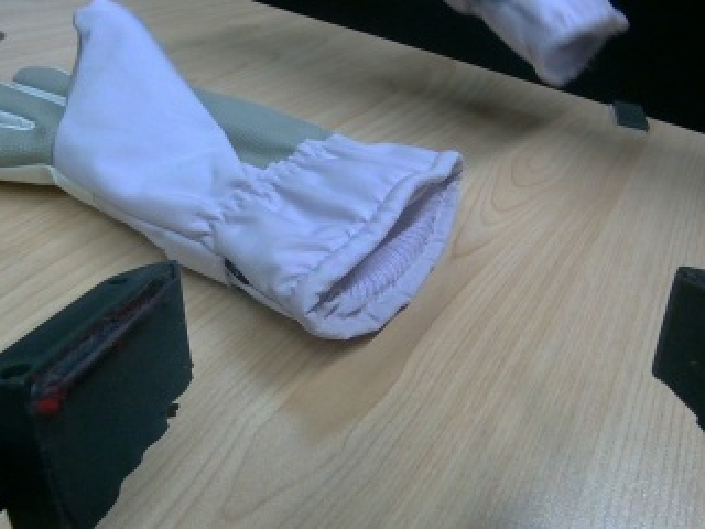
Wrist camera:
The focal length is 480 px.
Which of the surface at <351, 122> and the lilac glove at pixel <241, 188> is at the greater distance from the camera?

Probably the surface at <351, 122>.

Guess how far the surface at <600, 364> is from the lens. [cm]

It's 16.1 centimetres away.

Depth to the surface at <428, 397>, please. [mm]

Depth: 146 millimetres.

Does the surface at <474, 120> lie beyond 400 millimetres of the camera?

No.

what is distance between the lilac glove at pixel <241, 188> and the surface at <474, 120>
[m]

Around 0.196 metres, point to point.

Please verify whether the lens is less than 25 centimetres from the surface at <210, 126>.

Yes.

